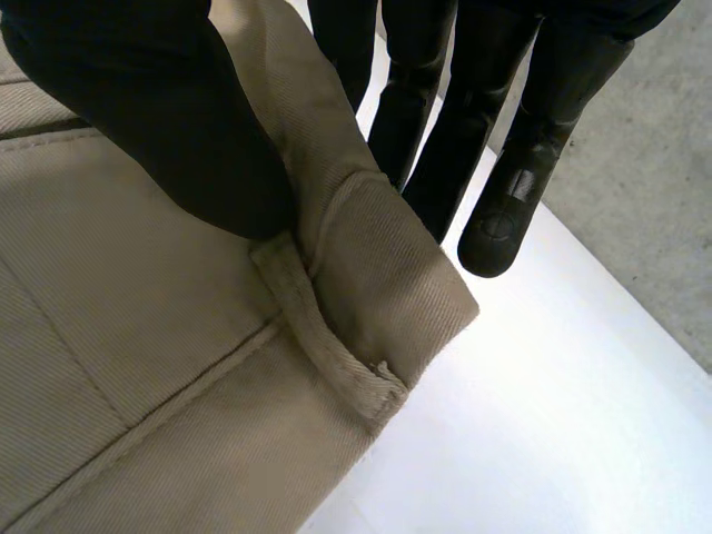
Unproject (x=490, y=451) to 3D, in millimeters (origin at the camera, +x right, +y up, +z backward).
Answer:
(123, -167, -389)

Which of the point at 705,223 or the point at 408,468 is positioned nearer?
the point at 408,468

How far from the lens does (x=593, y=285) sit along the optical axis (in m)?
0.55

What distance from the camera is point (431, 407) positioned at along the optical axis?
37.4 cm

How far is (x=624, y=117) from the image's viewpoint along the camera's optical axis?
53.1cm

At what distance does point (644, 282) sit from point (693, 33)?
0.961 feet

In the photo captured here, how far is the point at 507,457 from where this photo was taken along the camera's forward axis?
394mm

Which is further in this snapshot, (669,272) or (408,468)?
(669,272)

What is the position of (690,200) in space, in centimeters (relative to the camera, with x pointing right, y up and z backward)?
(40.7, 7.5, -52.2)

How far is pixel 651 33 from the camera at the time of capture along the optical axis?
49.4cm

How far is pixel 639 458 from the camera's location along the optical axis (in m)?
0.43

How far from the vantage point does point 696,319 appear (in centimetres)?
55.6

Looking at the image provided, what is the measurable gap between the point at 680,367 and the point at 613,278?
5.17 inches

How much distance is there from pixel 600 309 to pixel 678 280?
12.6 centimetres

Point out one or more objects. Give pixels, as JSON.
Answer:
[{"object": "shorts", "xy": [367, 289]}]

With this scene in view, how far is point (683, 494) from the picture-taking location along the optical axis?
434mm

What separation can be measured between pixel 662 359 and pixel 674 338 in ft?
0.22
